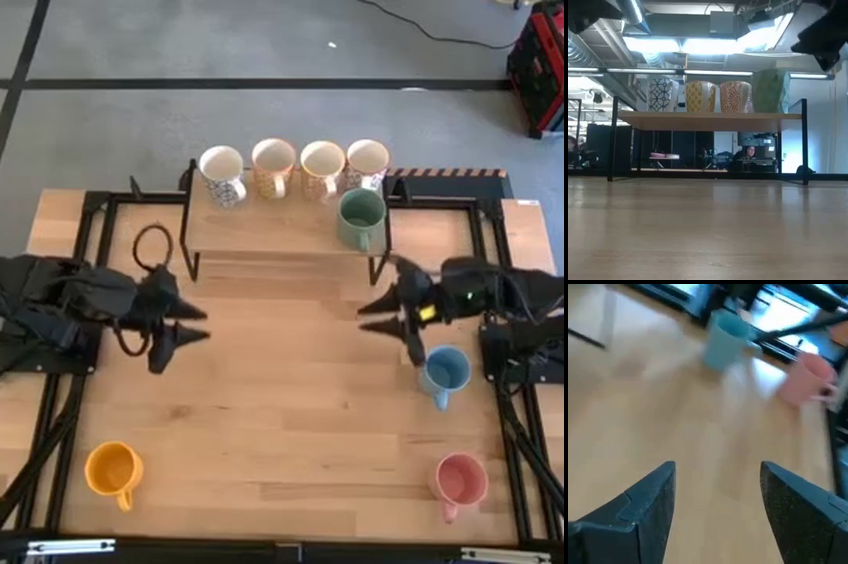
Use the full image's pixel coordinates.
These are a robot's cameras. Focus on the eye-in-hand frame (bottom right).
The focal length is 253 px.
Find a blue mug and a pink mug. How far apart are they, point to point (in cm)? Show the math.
Blue mug: pixel (724, 341), depth ≈ 50.5 cm
Pink mug: pixel (807, 376), depth ≈ 52.6 cm
Offset across the image ≈ 18.8 cm
Depth offset = 52.6 - 50.5 = 2.1 cm
Distance = √(offset across the image² + depth offset²) = √(18.8² + 2.1²) = 18.9 cm
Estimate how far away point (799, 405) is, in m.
0.60
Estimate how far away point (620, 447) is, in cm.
38.5
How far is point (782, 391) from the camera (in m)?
0.59
